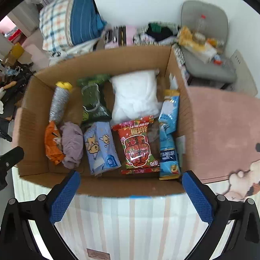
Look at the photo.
Question: Please give distance of the red snack bag at 137,144 from the lilac cloth at 72,144. Measure in cm. Just the number.
Answer: 13.0

Question: What's the depth of the lilac cloth at 72,144 in this frame, in cm? Just the number.
Answer: 22.8

Question: Range to the orange snack bag at 52,142, in cm? Just the number.
Answer: 23.3

Question: How far into the scene is the pink rug at 231,130, counting from the camera, in cm? Just the number.
Answer: 24.1

Question: How far is the yellow cap at 64,86 from where the picture was taken, in cm? Just the number.
Answer: 22.4

Question: camera to the red snack bag at 137,144 distance pls
Measure in cm. Just the number.
Answer: 21.3

